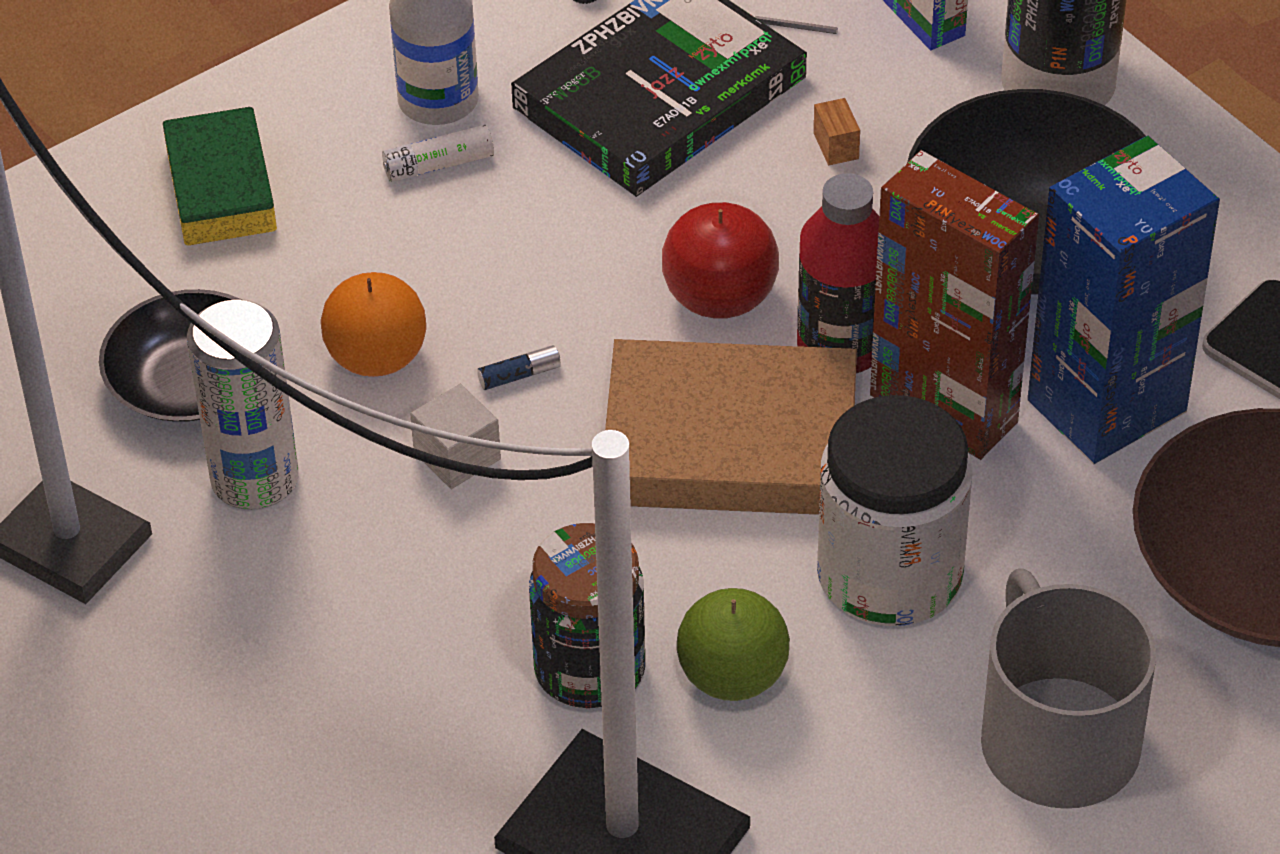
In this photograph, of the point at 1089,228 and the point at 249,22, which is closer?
the point at 1089,228

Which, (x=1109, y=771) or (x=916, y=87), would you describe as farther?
(x=916, y=87)

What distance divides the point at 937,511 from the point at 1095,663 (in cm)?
12.7

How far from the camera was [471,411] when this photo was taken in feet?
6.90

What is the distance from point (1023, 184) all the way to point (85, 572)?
65.2cm

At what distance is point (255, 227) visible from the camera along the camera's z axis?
2246 millimetres

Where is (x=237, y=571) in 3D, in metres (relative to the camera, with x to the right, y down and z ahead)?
(-0.237, 0.085, 2.073)

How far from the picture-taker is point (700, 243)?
2.15 meters

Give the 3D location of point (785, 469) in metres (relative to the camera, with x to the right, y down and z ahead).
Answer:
(0.086, 0.025, 2.082)

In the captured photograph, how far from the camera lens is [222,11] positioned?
3447mm

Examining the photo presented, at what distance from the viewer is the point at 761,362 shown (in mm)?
2138

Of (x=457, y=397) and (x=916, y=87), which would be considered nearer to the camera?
(x=457, y=397)

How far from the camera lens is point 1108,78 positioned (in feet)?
7.55

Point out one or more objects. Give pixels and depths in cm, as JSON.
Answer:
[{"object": "box", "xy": [1121, 297], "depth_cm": 200.9}]

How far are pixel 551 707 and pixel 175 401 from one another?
1.078 feet

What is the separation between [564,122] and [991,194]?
37.4cm

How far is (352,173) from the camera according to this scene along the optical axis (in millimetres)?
2288

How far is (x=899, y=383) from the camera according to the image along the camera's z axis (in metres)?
2.13
